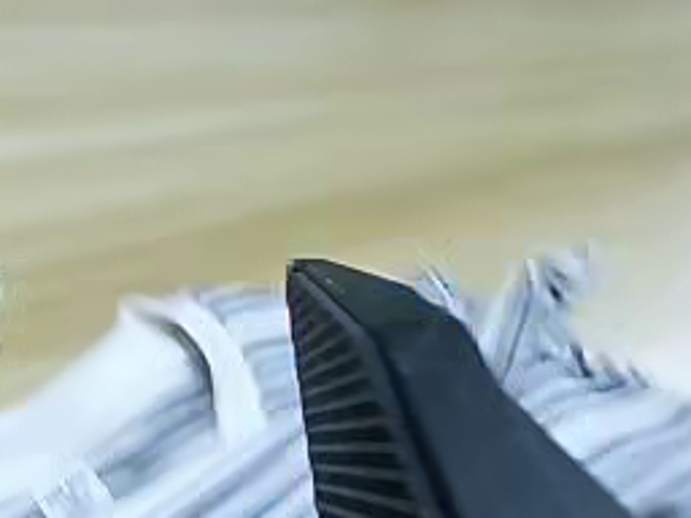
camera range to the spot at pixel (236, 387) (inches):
9.0
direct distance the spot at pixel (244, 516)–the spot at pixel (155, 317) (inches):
2.8
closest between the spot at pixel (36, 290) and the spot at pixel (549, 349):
spot at pixel (36, 290)
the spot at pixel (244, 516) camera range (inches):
7.7
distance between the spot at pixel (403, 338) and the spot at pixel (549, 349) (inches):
9.9
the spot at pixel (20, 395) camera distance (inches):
8.2
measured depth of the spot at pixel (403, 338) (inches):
2.9
